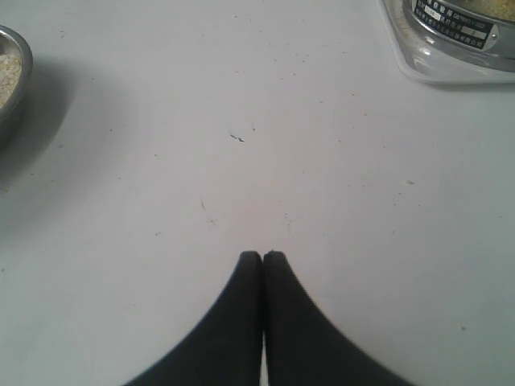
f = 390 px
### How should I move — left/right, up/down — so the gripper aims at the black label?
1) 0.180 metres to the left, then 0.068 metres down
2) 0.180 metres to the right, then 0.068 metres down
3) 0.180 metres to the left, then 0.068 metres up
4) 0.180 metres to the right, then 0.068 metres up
4)

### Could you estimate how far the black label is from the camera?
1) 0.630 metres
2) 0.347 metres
2)

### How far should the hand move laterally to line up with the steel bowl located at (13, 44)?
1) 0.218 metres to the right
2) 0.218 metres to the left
2)

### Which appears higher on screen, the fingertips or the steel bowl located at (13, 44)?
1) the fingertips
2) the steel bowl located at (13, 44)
2)

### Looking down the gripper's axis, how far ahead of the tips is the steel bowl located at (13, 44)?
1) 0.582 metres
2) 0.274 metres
2)

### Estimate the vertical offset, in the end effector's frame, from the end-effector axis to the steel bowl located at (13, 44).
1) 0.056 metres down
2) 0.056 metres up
2)

